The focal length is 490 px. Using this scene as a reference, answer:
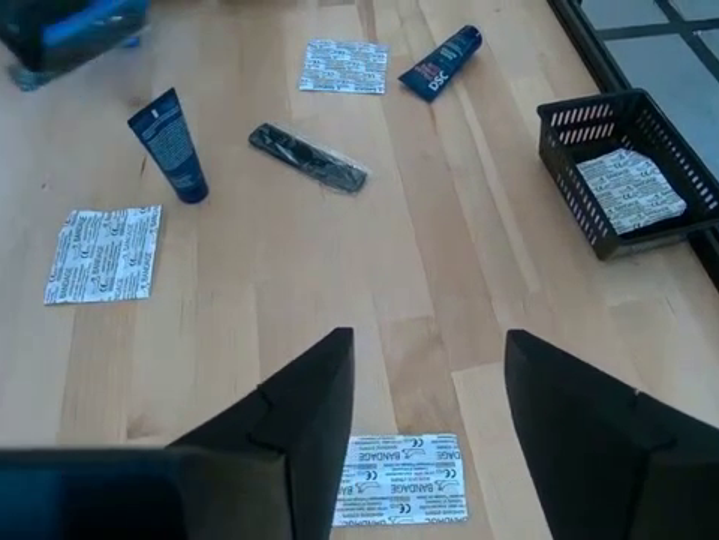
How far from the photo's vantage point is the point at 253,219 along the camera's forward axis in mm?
439

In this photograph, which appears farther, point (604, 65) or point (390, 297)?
point (604, 65)

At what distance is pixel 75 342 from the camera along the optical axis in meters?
0.385

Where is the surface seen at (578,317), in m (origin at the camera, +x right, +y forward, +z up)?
(0.178, 0.384, -0.038)

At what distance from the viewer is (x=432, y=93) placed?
0.505 meters

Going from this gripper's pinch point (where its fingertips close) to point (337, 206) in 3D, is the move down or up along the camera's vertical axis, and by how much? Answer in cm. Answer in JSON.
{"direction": "up", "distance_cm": 7.6}

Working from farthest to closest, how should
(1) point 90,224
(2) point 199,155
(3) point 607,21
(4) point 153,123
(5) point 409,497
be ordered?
(3) point 607,21
(2) point 199,155
(1) point 90,224
(4) point 153,123
(5) point 409,497

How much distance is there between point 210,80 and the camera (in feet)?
1.746

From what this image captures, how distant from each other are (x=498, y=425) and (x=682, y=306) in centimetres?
19.1

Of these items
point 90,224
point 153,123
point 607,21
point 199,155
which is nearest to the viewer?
point 153,123

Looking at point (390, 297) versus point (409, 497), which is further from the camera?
point (390, 297)

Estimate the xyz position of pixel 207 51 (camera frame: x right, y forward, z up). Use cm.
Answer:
(-17.1, 55.7, 24.6)

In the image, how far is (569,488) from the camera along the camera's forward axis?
0.076 meters

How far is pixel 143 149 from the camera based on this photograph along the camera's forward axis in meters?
0.484

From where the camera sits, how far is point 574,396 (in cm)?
7.3

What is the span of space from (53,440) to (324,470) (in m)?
0.351

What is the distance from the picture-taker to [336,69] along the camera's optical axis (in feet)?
1.763

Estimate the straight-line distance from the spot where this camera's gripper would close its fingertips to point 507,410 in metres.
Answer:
0.271

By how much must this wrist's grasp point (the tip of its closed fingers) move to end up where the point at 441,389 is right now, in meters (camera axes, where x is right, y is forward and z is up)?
(0.044, 0.251, -0.070)

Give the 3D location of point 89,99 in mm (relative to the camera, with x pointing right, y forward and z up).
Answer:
(-281, 520, 177)

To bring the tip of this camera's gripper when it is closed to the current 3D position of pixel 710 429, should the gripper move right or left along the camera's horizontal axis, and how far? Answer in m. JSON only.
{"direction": "right", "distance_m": 0.030}

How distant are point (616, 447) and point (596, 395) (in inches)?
0.42

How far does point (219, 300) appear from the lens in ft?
1.314

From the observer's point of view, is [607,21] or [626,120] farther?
[607,21]

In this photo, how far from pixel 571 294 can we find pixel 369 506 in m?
0.229

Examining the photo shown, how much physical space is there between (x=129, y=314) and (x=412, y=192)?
261mm

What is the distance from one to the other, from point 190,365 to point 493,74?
16.86 inches
